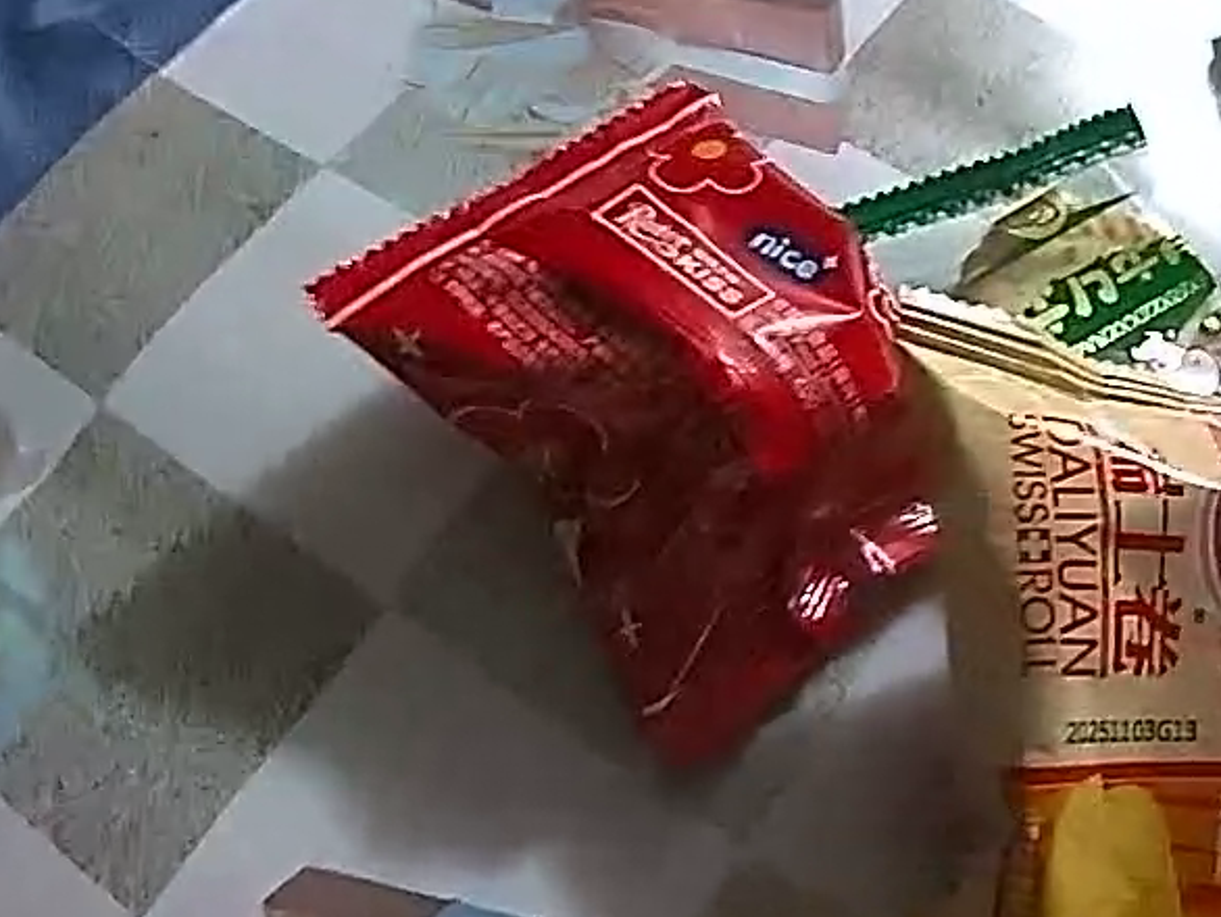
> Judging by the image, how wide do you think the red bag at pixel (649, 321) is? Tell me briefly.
Maybe 61 millimetres.
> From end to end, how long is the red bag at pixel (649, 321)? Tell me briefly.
around 88 millimetres
